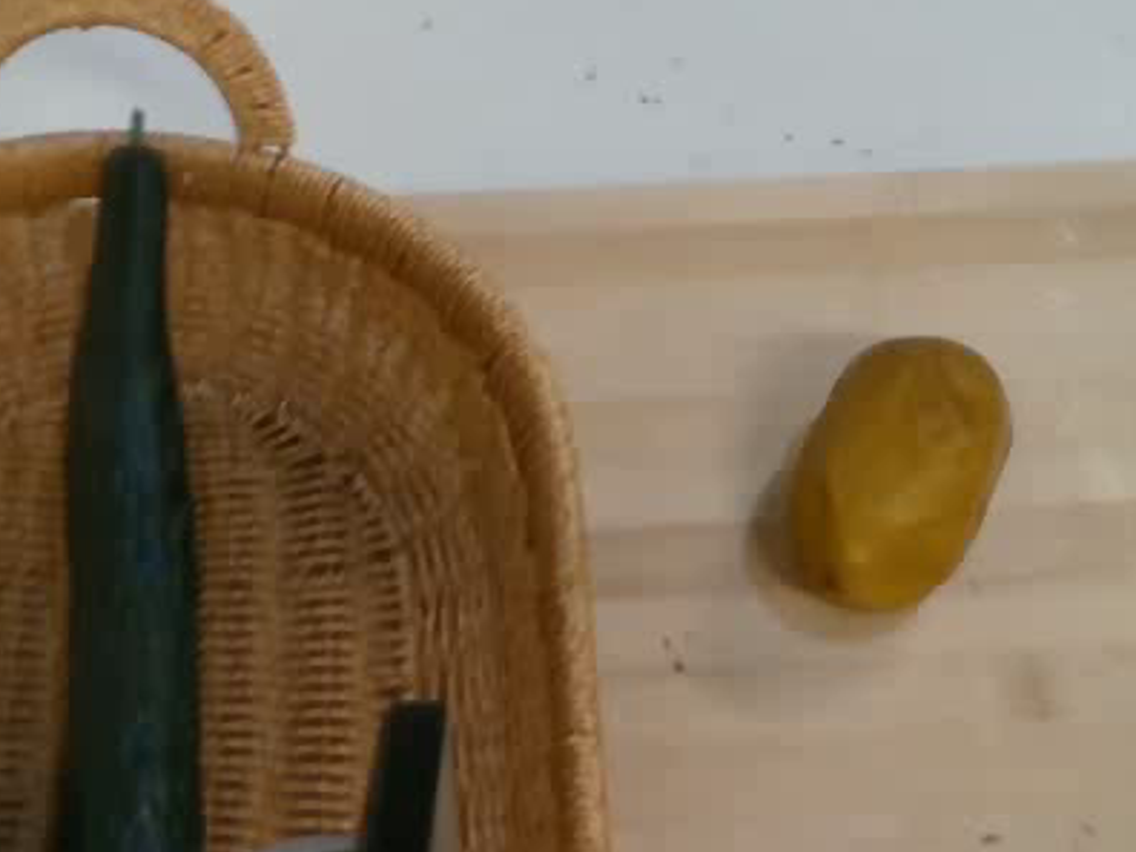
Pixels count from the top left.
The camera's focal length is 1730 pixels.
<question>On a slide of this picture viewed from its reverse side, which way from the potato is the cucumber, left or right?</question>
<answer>right</answer>
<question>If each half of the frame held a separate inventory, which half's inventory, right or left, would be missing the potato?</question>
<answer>left</answer>
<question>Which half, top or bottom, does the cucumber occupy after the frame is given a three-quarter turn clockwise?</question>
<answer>bottom</answer>
